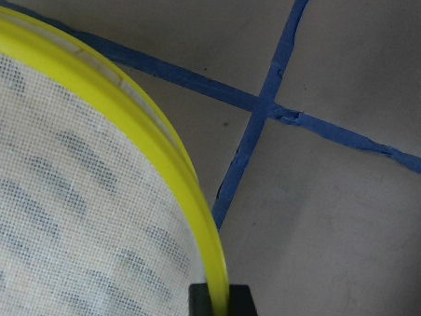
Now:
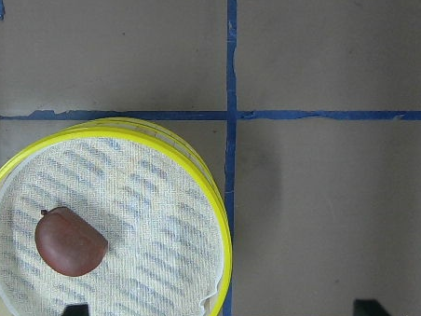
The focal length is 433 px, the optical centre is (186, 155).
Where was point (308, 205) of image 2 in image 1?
[320, 284]
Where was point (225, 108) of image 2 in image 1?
[258, 92]
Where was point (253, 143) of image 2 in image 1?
[279, 164]
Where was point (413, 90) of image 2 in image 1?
out of view
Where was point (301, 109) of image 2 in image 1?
[369, 136]
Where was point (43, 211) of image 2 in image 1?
out of view
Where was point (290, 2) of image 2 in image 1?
out of view
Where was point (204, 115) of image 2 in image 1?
[219, 90]
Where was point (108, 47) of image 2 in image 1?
out of view
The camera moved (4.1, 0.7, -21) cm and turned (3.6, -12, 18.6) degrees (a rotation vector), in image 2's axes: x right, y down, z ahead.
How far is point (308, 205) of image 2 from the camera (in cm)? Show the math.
Match in image 1: (320, 284)
Lens distortion: small
Without the rotation = (320, 284) rotated by (-3.6, 12, -18.6) degrees = (475, 257)
Disparity in x = 475 - 308 = 167 px
Pixels from centre = 475 - 186 = 289 px
Depth = (focal length · move right - pixels from centre · move ahead) / disparity = (433 · 4.1 - 289 · (-21)) / 167 = (1775.3 - (-6069)) / 167 = 7844.3 / 167 = 47.0 cm
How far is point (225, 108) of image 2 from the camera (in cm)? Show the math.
Match in image 1: (258, 92)
Lens distortion: small
Without the rotation = (258, 92) rotated by (-3.6, 12, -18.6) degrees = (332, 81)
Disparity in x = 332 - 225 = 107 px
Pixels from centre = 332 - 186 = 146 px
Depth = (focal length · move right - pixels from centre · move ahead) / disparity = (433 · 4.1 - 146 · (-21)) / 107 = (1775.3 - (-3066)) / 107 = 4841.3 / 107 = 45.2 cm
